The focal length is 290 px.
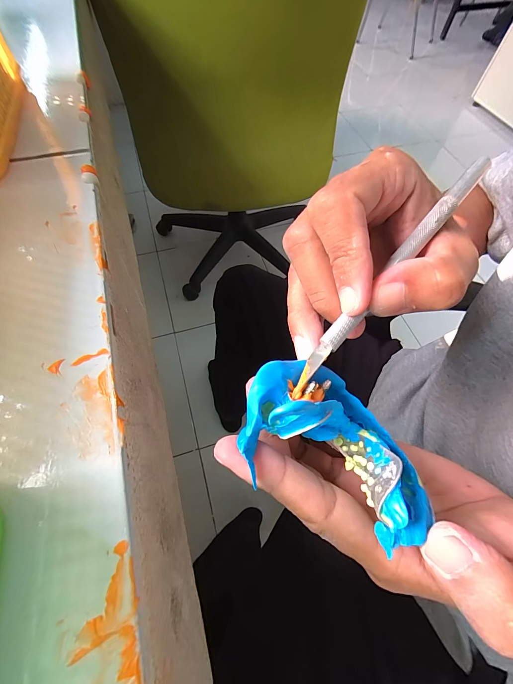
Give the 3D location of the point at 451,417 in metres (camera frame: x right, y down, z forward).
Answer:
(0.178, 0.069, 0.262)

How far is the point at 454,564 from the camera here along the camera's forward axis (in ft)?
0.296

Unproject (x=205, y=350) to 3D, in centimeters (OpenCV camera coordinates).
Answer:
(-17.2, 2.8, 97.3)

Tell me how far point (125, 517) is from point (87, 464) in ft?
0.065

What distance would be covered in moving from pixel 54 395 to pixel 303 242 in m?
0.110

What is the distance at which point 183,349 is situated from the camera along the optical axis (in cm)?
98.5

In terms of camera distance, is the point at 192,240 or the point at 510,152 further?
the point at 192,240

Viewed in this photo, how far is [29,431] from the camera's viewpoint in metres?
0.092

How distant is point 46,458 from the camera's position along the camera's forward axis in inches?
3.46

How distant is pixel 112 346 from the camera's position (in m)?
0.109

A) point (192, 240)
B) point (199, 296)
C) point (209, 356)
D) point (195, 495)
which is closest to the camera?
point (195, 495)

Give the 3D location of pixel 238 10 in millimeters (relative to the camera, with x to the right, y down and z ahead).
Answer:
(-39, -724, 629)

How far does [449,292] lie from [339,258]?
0.042 metres

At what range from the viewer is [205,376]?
0.953m

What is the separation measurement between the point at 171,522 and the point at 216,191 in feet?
2.397

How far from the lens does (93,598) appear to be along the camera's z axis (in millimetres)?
73

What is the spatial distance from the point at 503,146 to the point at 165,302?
2.189 meters

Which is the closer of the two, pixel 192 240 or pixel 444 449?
pixel 444 449

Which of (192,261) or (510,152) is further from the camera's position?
(192,261)

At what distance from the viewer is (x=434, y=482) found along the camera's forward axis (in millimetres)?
152

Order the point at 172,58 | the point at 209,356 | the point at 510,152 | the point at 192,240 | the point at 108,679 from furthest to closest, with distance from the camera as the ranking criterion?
the point at 192,240 → the point at 209,356 → the point at 172,58 → the point at 510,152 → the point at 108,679

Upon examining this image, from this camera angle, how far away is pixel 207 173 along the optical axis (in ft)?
2.211

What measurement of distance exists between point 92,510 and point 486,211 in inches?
14.82
